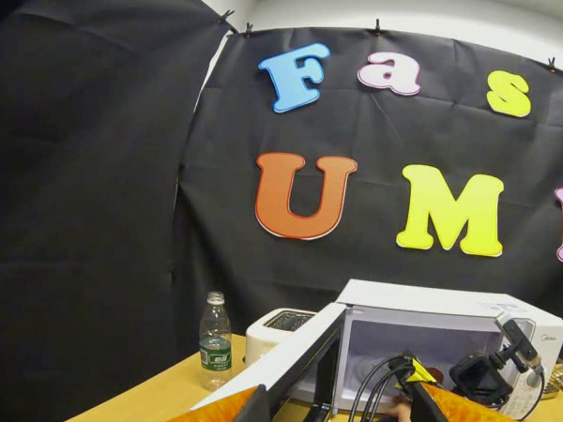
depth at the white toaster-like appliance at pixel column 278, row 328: 19.4 in
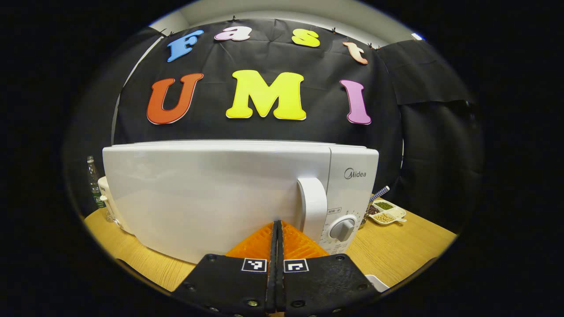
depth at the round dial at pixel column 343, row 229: 5.4 in
